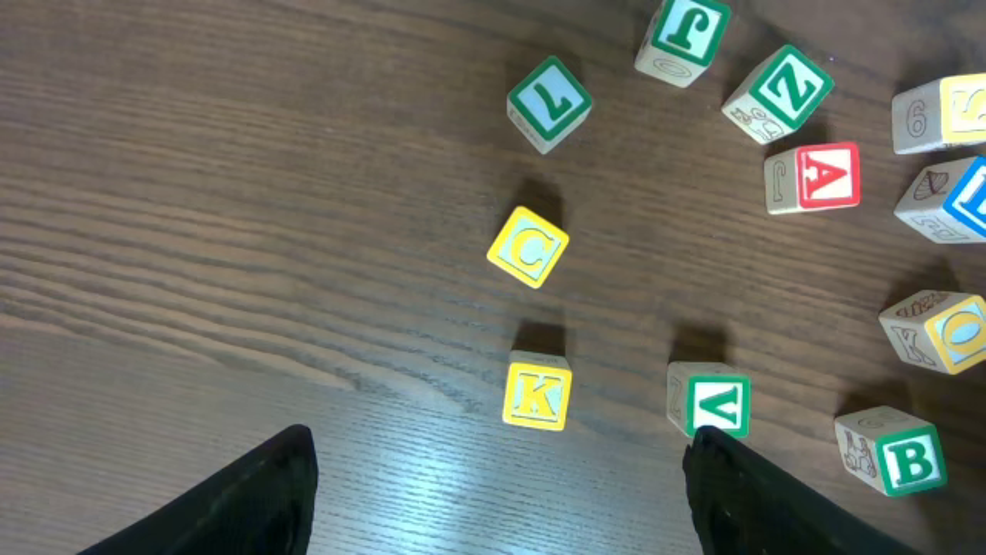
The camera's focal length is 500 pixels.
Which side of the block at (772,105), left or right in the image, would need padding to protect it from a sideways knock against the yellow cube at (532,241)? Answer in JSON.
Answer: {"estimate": "left"}
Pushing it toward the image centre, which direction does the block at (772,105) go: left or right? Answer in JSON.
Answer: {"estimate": "left"}
